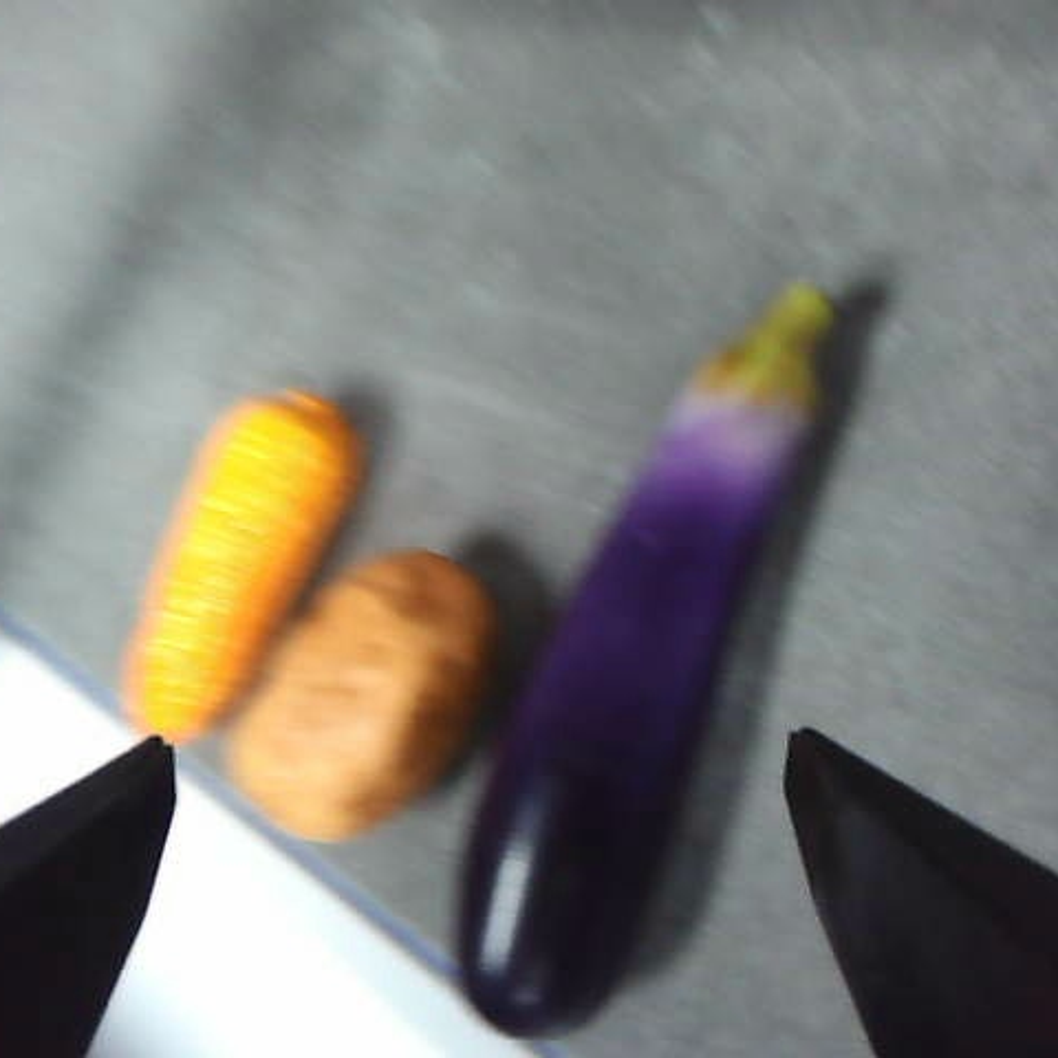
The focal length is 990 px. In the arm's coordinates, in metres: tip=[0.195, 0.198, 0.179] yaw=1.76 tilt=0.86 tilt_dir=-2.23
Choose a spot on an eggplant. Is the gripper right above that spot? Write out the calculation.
Eggplant: at (587, 781)
Going straight down, the gripper lands at: (870, 770)
Gap right in the picture ~ -0.048 m
Gap up in the picture ~ -0.003 m
Picture right, in the arm's axes = (cos(yaw), sin(yaw)) = (cos(1.76), sin(1.76)) = (-0.188, 0.982)
Picture up, in the arm's axes = (-sin(yaw), cos(yaw)) = (-0.982, -0.188)
Move = gap right * picture right + gap up * picture up = -0.048 * (-0.188, 0.982) + (-0.003) * (-0.982, -0.188) = (0.012, -0.047) m
New position = tip + move = (0.195, 0.198) + (0.012, -0.047) = (0.207, 0.151) m
Distance to move = sqrt(0.012**2 + (-0.047)**2) = 0.049 m
Lined up (within 0.02 m)? 0.049 >= 0.02, so no
